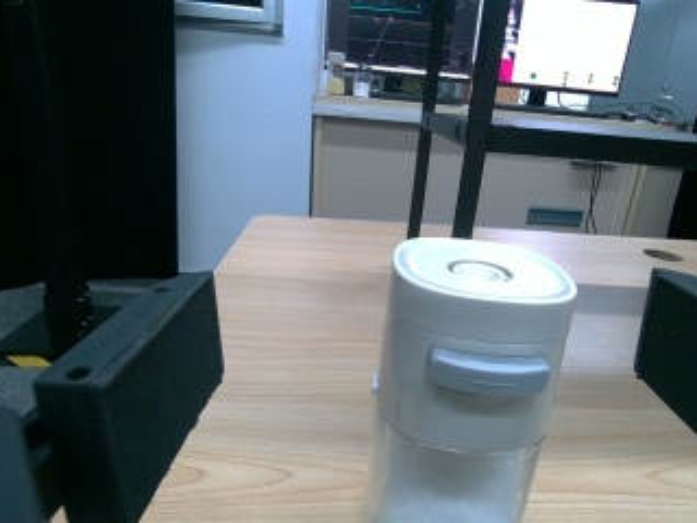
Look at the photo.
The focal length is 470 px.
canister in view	yes
